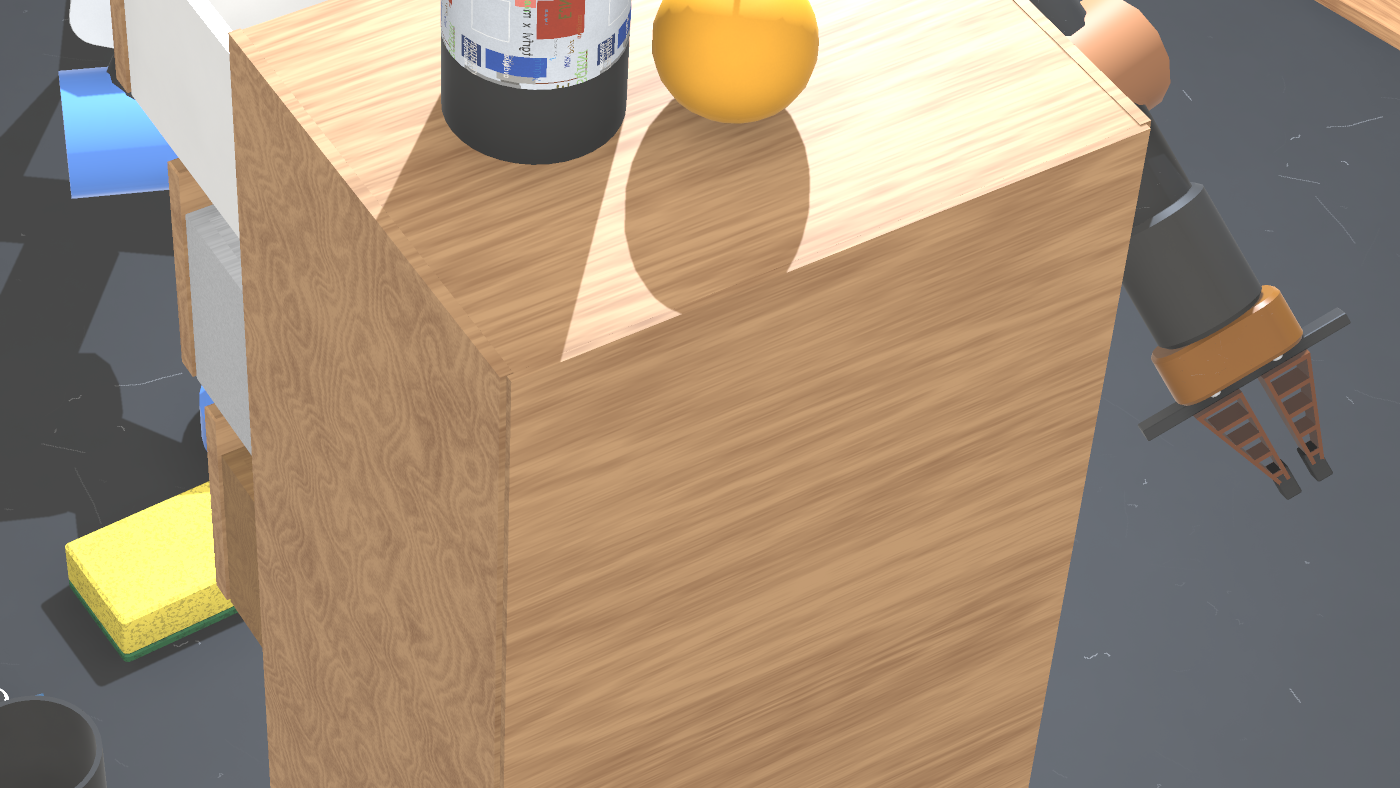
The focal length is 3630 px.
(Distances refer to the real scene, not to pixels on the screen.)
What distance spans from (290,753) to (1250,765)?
1.774 ft

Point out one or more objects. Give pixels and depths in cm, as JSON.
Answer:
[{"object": "sponge", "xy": [151, 575], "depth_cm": 200.7}]

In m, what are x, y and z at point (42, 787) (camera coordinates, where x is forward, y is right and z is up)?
(1.924, -0.349, -0.209)

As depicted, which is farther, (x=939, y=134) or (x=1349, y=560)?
(x=1349, y=560)

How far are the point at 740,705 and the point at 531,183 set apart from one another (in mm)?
287

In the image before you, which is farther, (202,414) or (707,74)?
(202,414)

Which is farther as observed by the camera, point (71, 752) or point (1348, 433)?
point (1348, 433)

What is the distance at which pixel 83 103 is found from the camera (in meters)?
1.977

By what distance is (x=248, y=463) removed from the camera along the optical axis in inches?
69.84

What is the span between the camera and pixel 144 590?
1999 mm

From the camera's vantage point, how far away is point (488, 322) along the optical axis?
139.6cm

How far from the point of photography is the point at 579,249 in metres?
1.427

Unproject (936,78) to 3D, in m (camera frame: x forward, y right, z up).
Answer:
(1.510, 0.098, 0.131)

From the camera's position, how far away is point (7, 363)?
216.4cm

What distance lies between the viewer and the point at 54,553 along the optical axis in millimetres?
2061

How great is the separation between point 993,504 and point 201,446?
66.1 cm

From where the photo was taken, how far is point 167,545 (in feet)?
6.636

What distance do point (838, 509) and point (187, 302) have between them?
1.180 ft
